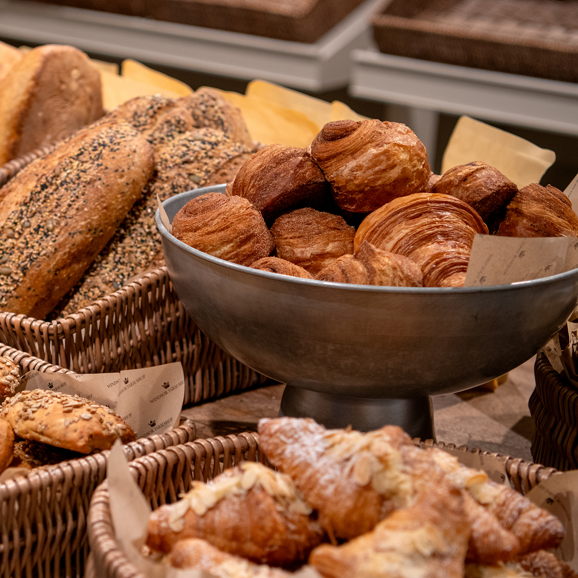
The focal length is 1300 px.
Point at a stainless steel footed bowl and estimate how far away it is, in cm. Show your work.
Position in the image: (364, 334)
Endpoints: (190, 315), (538, 349)
Size in the image = sqrt((538 - 190)^2 + (349 - 315)^2) = 350 px
Actual size ≈ 28.7 cm
Depth = focal length * actual size / size in the image = 1300 * 28.7 / 350 = 106.6 cm
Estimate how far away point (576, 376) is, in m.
1.216
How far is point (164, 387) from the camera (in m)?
1.161
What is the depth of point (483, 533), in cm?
94.5
